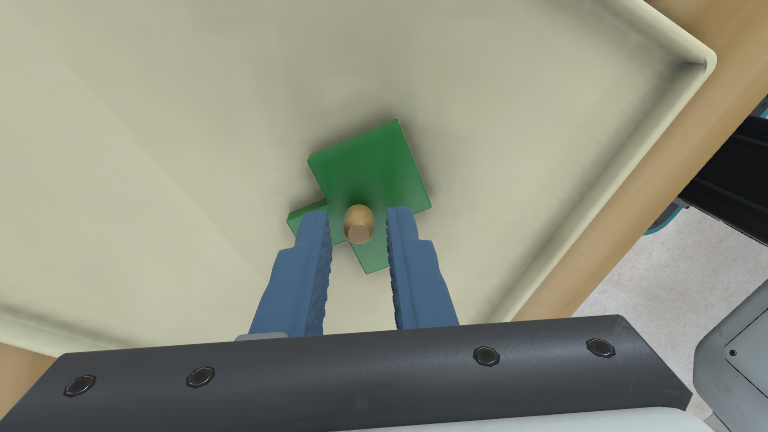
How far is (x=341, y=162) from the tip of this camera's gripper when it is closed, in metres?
0.030

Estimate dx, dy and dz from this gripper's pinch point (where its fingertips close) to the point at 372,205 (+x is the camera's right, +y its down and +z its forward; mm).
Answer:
(5, -11, 14)

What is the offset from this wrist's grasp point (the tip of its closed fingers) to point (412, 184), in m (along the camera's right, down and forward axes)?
(0.023, -0.020, 0.011)

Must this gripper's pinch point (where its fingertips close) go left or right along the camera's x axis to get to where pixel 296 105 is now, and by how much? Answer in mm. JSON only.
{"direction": "left", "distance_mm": 27}

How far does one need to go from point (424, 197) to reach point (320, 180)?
4.7 cm

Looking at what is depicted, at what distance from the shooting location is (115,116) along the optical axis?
0.536 ft

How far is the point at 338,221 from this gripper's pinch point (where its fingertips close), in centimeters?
2.0

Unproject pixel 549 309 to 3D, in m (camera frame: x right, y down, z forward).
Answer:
(0.097, 0.055, 0.227)

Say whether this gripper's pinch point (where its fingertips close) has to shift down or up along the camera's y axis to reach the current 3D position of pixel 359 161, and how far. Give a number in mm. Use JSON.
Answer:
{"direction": "up", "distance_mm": 30}

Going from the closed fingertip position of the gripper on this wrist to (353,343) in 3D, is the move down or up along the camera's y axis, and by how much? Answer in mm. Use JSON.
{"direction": "down", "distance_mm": 18}

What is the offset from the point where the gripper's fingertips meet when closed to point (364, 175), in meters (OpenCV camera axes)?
(0.002, -0.024, 0.008)

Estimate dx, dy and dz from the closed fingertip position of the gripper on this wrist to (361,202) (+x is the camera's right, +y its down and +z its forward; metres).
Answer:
(0.000, -0.012, 0.013)

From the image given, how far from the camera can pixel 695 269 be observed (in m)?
1.197

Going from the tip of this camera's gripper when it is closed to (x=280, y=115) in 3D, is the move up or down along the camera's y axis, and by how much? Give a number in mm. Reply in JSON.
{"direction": "up", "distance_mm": 49}

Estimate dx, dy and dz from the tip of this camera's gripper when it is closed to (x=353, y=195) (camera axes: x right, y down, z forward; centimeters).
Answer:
(-0.3, -1.5, 1.1)

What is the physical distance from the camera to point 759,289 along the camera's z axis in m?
0.292

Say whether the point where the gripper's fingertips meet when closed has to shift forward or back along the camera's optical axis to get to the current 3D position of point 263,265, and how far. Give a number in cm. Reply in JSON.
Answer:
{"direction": "forward", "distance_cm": 3.6}

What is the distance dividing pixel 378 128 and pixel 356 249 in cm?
5.9

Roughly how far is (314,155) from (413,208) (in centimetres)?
5.1

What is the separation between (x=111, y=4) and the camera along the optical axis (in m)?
0.146
